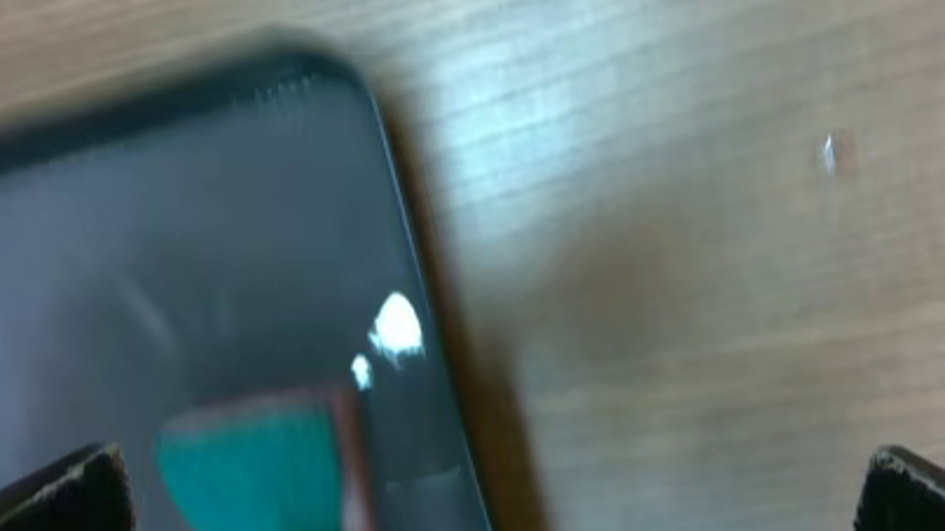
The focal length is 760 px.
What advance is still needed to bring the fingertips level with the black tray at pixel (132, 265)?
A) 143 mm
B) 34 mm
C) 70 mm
A) 143 mm
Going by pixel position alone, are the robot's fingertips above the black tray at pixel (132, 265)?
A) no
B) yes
A) no
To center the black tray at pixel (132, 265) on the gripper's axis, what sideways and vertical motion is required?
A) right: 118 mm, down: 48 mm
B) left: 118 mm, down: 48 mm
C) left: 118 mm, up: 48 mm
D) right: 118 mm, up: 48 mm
B) left: 118 mm, down: 48 mm
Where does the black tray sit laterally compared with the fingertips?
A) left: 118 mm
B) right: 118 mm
A) left: 118 mm
